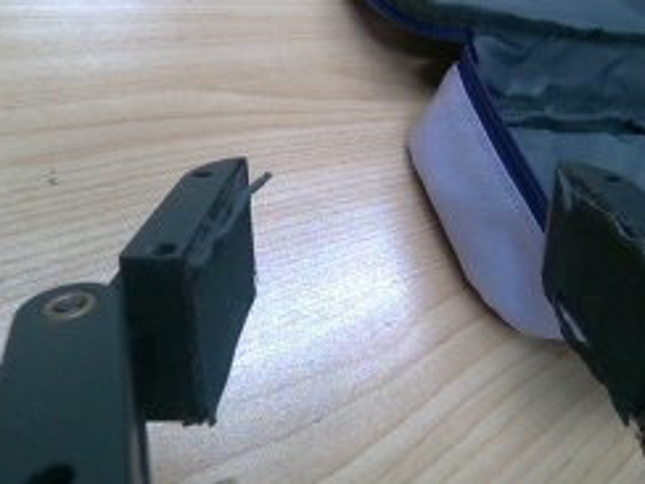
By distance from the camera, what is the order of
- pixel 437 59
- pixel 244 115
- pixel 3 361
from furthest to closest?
pixel 437 59 → pixel 244 115 → pixel 3 361

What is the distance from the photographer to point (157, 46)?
21.2cm

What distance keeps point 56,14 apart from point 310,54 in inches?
3.72

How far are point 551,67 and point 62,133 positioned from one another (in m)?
0.204

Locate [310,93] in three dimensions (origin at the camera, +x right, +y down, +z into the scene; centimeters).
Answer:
(-0.4, -5.9, 22.6)

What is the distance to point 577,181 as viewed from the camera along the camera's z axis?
100 mm

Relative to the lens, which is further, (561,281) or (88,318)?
(561,281)

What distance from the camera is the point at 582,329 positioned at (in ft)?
0.322

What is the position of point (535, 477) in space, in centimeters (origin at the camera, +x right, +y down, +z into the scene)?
(6.5, 7.2, 17.4)

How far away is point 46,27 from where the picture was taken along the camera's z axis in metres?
0.200

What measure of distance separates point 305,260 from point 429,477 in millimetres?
74

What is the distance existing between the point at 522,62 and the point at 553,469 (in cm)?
16.6

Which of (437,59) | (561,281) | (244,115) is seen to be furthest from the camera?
(437,59)

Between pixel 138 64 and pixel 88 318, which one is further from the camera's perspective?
pixel 138 64

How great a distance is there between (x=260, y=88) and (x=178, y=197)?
0.133 meters

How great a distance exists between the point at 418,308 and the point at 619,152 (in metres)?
0.148

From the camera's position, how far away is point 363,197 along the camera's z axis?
0.208 m

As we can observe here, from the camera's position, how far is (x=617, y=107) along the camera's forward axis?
0.276 metres

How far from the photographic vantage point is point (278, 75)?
0.225 metres

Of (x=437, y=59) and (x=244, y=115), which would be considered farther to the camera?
(x=437, y=59)

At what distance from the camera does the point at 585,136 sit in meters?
0.262

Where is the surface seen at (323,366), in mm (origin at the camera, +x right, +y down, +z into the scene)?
(1, 36, 171)

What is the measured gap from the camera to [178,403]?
0.085 meters
